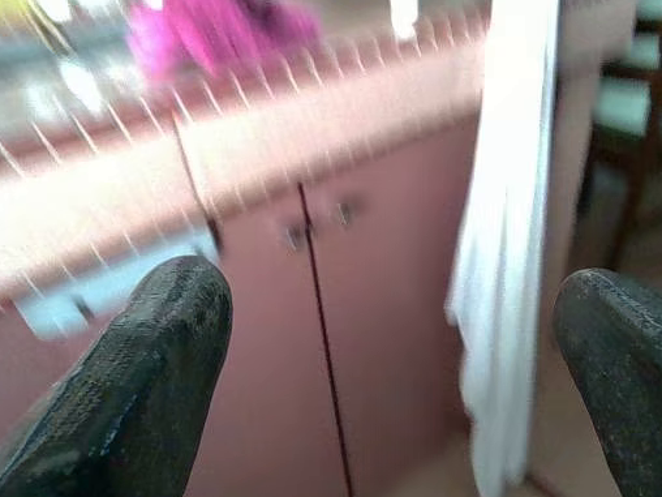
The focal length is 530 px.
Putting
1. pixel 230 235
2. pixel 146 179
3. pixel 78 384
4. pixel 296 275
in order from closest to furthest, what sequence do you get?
1. pixel 78 384
2. pixel 146 179
3. pixel 230 235
4. pixel 296 275

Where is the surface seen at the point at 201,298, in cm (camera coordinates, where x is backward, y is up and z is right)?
(-8.7, -0.8, -2.1)

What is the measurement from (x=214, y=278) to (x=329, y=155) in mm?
348

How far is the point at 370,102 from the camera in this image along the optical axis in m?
0.432

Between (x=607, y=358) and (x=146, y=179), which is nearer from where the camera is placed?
(x=607, y=358)

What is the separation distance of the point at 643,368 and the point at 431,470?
3.062ft

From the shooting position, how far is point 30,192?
1.026 feet

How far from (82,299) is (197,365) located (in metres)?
0.368

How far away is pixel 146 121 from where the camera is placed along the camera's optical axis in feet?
1.132

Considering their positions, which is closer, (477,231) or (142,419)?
(142,419)

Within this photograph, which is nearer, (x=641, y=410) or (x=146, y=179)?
(x=641, y=410)

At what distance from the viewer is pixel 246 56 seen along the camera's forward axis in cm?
39.1

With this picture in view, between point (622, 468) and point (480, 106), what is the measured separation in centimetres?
48.1

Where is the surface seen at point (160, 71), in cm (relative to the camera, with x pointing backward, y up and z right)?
(-42.5, 13.9, -13.4)

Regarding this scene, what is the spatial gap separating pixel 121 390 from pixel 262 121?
1.107 ft

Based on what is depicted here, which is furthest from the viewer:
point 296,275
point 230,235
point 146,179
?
point 296,275

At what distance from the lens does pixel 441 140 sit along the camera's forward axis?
0.572 m

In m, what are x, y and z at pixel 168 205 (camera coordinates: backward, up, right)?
(-0.369, 0.029, -0.111)

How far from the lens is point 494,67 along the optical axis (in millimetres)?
483

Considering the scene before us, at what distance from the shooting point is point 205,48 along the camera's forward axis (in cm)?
38.5

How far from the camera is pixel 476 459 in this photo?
78.1 centimetres

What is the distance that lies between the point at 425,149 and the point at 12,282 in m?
0.398

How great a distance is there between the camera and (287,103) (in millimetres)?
388
